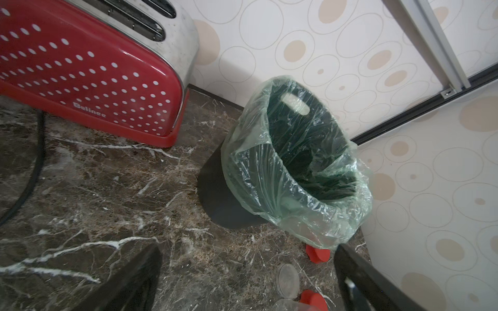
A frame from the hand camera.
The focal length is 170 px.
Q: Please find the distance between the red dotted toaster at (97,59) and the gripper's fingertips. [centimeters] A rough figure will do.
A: 27 cm.
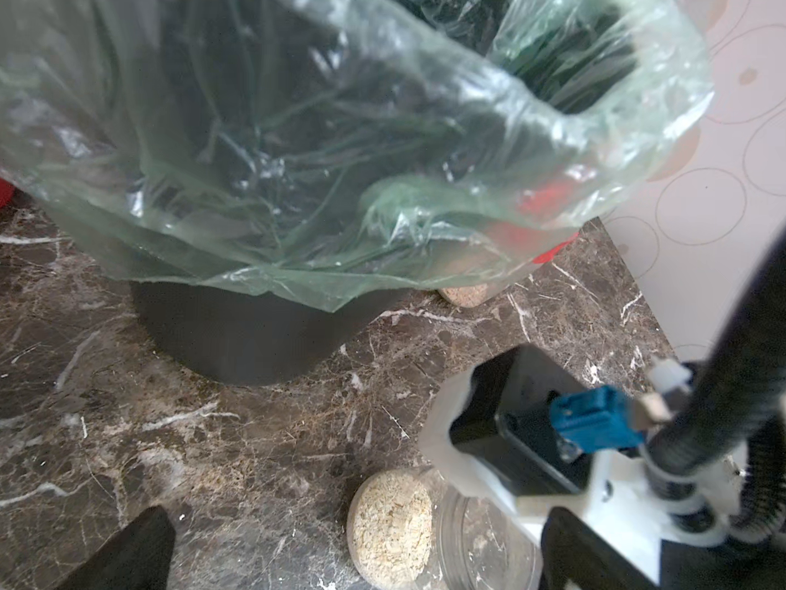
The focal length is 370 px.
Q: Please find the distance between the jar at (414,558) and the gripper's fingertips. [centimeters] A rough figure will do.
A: 21 cm.
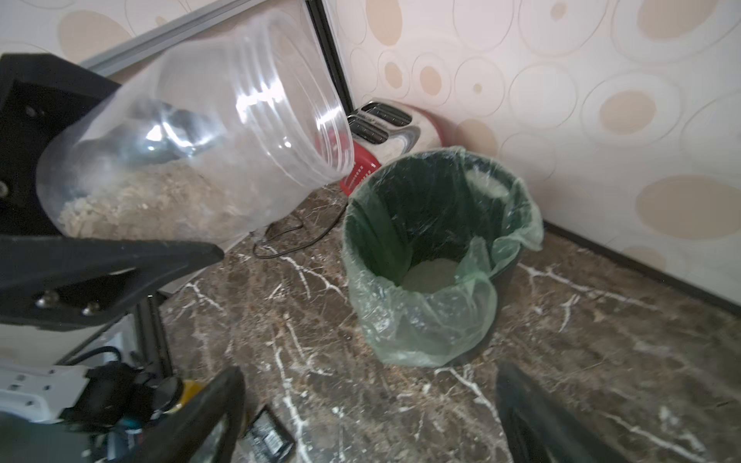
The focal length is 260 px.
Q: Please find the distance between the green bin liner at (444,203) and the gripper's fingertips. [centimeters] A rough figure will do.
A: 33 cm.
